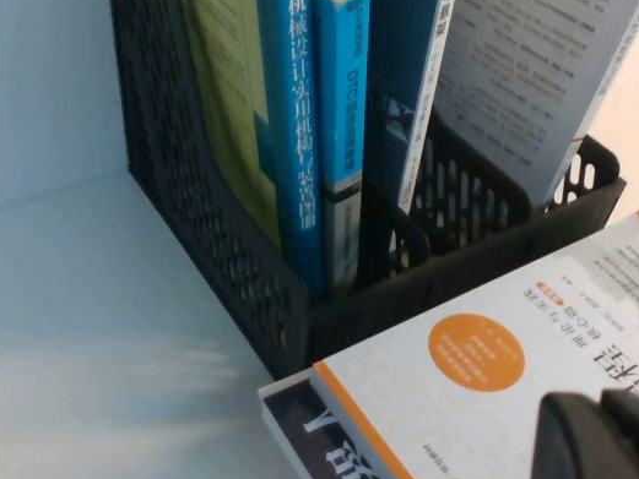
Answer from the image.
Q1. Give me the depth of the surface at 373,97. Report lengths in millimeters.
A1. 427 mm.

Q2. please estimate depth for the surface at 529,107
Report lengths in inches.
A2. 20.2 in.

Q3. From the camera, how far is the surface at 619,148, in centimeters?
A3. 72.9 cm.

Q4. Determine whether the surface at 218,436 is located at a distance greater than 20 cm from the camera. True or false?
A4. True.

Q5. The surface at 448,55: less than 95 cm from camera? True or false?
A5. True.

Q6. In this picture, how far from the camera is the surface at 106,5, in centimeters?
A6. 51.2 cm.

